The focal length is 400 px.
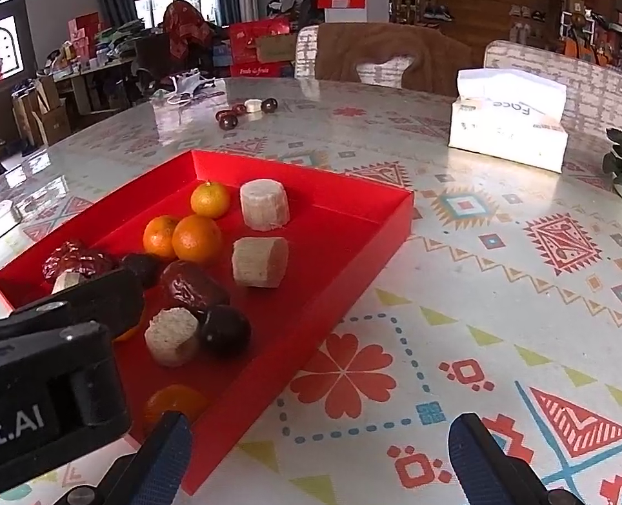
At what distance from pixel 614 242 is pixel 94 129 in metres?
0.889

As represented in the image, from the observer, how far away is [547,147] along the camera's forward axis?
1.274 ft

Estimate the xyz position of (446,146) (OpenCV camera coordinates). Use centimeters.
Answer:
(16.6, -13.5, 46.1)

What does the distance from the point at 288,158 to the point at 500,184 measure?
0.231 meters

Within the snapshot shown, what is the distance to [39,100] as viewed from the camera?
3414 millimetres

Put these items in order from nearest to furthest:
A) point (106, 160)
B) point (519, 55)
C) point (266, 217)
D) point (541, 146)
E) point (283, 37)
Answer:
point (266, 217) < point (541, 146) < point (106, 160) < point (519, 55) < point (283, 37)

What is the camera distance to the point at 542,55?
2.425 ft

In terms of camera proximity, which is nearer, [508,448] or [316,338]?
[508,448]

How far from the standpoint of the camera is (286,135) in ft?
1.683

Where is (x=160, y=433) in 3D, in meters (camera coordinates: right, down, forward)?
(-0.040, 0.046, 0.090)

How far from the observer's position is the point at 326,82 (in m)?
0.825

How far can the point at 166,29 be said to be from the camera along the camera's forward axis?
3.150m

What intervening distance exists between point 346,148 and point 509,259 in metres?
0.249

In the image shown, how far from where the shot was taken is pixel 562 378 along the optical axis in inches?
7.03

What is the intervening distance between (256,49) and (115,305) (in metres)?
3.005

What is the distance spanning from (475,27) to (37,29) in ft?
16.653

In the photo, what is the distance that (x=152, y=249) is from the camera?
0.877 feet

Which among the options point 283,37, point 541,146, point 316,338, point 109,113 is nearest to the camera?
point 316,338

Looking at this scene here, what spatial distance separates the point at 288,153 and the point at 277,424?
1.129 feet

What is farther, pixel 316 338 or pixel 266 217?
pixel 266 217

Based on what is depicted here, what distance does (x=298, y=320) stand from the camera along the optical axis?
7.16 inches

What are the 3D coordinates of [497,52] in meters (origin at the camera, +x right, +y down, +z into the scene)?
(0.436, -0.497, 0.790)

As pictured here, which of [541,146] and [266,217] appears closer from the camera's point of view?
[266,217]
